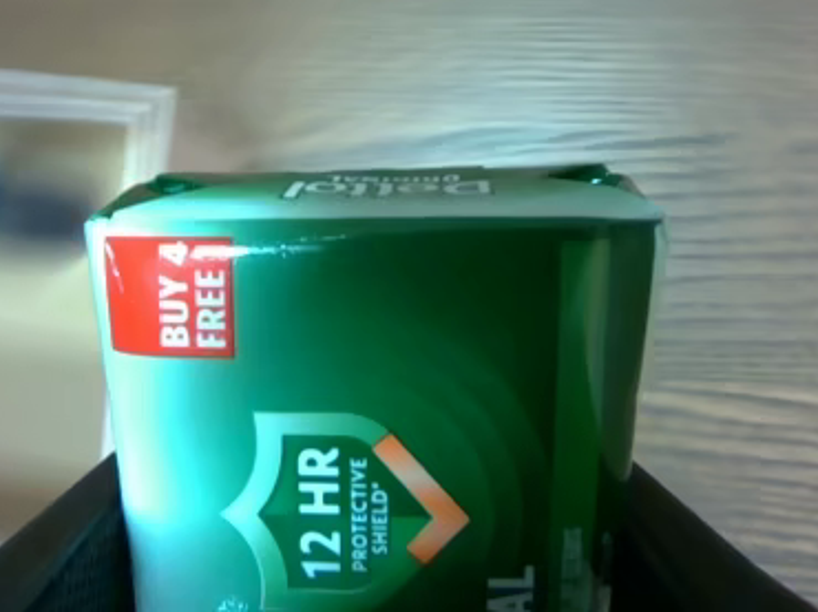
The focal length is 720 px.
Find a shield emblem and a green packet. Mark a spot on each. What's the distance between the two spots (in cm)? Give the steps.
Shield emblem: pixel (343, 513), depth ≈ 6.7 cm
Green packet: pixel (379, 323), depth ≈ 6.4 cm
Difference across the image ≈ 1.9 cm
Depth difference = 6.7 − 6.4 = 0.3 cm
Distance = √(difference across the image² + depth difference²) = √(1.9² + 0.3²) = 1.9 cm
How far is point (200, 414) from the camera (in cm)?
6.7
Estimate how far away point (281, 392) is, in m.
0.065
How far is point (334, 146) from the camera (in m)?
0.369
